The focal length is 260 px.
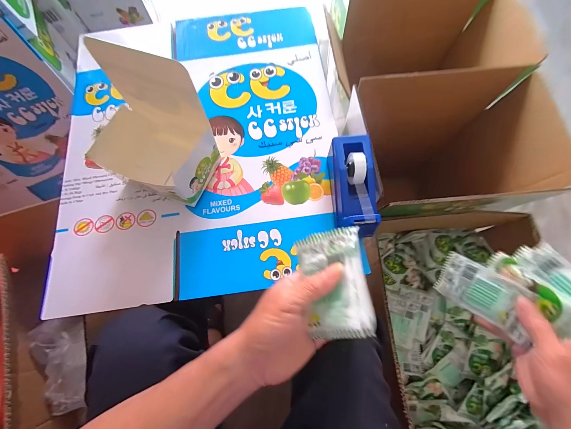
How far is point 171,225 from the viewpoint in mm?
443

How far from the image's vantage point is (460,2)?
589mm

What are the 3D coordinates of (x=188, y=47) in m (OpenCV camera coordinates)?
(-0.213, -0.368, 0.577)

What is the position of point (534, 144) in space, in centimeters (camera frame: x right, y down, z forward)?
(45.0, -12.7, 47.4)

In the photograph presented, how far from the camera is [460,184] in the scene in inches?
24.78

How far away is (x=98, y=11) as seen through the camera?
107.1cm

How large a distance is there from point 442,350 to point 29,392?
86.3 centimetres

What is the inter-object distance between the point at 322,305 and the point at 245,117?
0.391 m

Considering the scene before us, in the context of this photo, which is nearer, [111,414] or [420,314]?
[111,414]

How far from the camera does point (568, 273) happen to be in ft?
1.001

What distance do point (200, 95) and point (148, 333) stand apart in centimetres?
43.8

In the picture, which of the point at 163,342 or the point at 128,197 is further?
the point at 128,197

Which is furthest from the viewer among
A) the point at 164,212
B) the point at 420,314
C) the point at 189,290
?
the point at 420,314

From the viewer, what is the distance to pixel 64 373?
0.564 meters

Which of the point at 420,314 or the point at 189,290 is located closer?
the point at 189,290

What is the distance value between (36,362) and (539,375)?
86.3cm

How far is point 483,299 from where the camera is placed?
0.353 metres

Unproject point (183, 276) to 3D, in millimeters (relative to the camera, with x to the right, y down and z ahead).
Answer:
(-160, 98, 412)

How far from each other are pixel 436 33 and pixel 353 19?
214 mm

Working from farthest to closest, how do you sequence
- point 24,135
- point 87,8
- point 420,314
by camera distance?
point 87,8 > point 24,135 > point 420,314

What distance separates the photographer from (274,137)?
49.6cm

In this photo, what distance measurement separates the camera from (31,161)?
0.865 meters

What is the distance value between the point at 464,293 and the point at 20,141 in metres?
1.174
